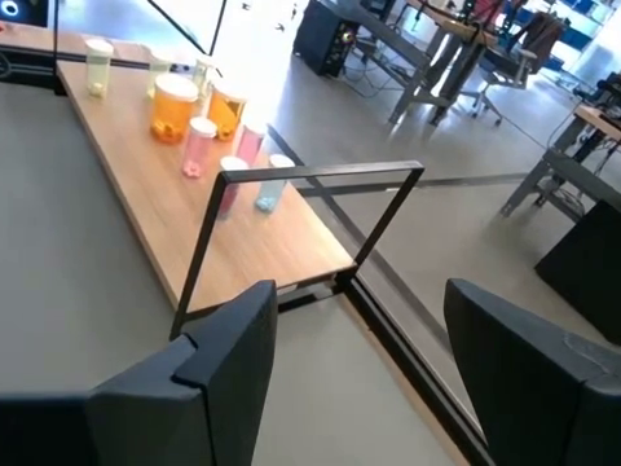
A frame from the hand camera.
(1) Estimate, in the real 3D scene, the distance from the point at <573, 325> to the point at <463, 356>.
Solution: The distance is about 2.51 m.
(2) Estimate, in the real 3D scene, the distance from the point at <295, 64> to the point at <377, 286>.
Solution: The distance is about 2.36 m.
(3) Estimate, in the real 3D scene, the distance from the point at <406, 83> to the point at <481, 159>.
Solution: The distance is about 0.90 m.
